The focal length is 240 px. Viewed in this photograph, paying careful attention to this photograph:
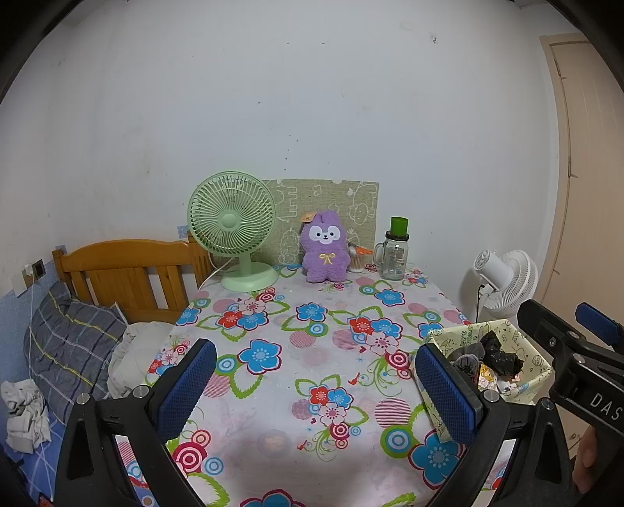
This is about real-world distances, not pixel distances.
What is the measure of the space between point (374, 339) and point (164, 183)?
80.0cm

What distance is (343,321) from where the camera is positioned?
0.525 metres

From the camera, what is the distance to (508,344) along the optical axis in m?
0.320

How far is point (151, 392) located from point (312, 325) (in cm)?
46.0

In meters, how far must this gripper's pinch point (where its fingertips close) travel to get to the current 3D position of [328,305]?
0.462

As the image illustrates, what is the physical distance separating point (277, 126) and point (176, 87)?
1.325ft

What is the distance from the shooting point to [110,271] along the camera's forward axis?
28.95 inches

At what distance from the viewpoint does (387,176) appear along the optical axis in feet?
2.370

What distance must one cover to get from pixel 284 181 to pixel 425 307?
55.4 cm

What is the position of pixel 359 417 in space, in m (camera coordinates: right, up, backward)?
(0.066, -0.214, -0.305)

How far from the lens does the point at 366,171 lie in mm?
713

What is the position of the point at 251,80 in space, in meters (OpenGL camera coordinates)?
(-0.197, 0.605, -0.556)

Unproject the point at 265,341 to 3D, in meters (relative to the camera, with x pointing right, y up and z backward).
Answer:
(-0.098, -0.138, -0.465)

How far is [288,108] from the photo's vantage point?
0.613 m

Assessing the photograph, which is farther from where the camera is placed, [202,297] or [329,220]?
[329,220]

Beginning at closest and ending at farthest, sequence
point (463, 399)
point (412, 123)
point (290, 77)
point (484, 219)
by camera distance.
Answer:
point (463, 399) → point (290, 77) → point (412, 123) → point (484, 219)

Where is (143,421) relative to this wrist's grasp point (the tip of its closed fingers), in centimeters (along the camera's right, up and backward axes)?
(-5.4, -1.2, 8.0)

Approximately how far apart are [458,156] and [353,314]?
2.287 ft

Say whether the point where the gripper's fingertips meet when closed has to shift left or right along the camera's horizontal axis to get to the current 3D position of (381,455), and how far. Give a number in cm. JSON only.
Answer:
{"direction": "right", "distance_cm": 8.9}

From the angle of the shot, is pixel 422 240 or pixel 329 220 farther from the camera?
pixel 422 240

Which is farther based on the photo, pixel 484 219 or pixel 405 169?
pixel 484 219

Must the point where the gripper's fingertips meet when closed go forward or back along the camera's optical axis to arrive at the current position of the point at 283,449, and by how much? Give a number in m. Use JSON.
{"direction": "forward", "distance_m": 0.126}

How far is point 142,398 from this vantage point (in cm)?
6.0

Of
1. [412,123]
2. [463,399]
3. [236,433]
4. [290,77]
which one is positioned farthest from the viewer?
[412,123]

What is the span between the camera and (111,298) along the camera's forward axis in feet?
2.558

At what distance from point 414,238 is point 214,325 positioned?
71.4cm

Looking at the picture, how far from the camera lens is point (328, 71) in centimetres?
56.1
